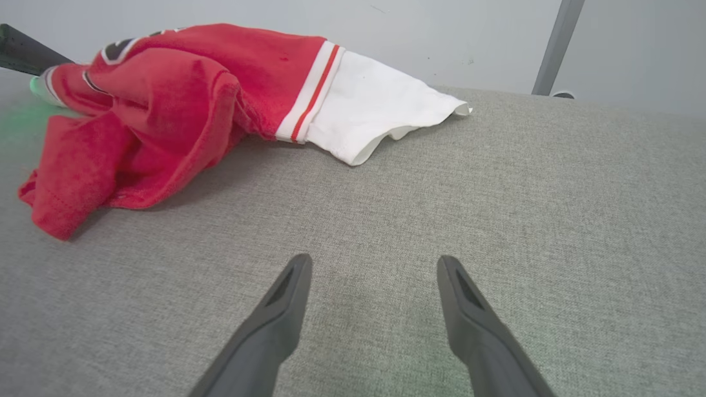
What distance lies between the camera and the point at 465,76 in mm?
491

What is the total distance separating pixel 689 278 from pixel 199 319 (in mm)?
251

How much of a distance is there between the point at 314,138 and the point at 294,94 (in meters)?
0.04

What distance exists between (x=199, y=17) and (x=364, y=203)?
1.713 feet

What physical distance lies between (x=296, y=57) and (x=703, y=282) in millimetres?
281

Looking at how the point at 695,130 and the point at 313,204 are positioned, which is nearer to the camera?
the point at 313,204

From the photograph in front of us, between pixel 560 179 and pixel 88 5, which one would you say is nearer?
pixel 560 179

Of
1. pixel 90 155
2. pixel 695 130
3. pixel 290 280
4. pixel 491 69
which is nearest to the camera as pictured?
pixel 290 280

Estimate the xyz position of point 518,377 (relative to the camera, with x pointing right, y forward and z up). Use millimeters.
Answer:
(34, 62, -37)

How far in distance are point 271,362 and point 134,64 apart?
0.18 m

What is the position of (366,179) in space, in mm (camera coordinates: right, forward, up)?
(9, 210, 12)

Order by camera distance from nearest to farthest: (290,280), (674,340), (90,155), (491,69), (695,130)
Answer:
(290,280), (674,340), (90,155), (695,130), (491,69)

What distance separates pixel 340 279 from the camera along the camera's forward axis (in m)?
0.16

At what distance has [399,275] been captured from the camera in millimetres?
160

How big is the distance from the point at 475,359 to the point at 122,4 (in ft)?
2.42

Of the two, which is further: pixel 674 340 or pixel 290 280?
pixel 674 340

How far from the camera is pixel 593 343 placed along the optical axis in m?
0.13

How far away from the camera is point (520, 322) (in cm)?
14.1

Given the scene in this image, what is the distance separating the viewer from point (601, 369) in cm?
12.6

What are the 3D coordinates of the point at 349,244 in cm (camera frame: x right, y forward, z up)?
(-0.2, 17.5, -2.6)

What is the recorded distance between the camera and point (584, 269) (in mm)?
158

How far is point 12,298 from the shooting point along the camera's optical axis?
0.17 metres

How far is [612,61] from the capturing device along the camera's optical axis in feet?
1.49
